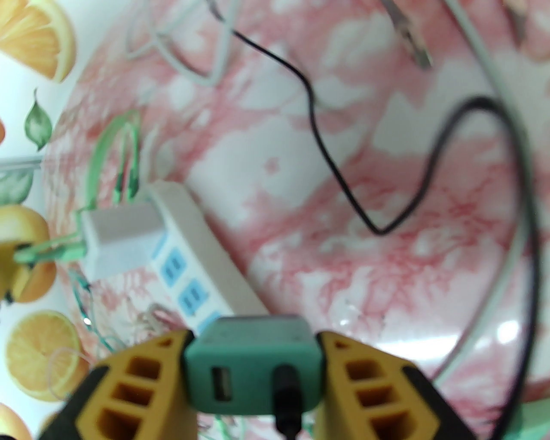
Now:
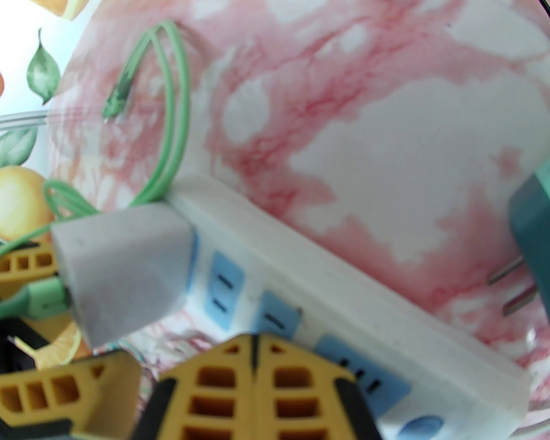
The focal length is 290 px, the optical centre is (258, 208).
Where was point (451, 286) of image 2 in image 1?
[258, 238]
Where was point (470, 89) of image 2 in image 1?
[251, 132]
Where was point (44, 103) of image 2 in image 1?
[38, 149]
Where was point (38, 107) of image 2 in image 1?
[33, 153]
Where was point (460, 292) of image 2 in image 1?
[264, 241]
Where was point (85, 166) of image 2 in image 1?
[79, 201]
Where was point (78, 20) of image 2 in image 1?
[65, 83]
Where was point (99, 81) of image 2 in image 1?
[87, 138]
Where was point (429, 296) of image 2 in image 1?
[250, 245]
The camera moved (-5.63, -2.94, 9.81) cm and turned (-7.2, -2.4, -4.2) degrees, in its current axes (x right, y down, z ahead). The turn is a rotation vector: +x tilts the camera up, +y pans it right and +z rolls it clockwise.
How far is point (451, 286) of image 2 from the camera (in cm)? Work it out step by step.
In image 1: (258, 238)
Lens distortion: too large to triangulate
Depth by eye ≈ 7.5 cm
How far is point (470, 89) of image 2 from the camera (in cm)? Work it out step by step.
In image 1: (251, 132)
Lens distortion: too large to triangulate
Depth by eye ≈ 6.0 cm
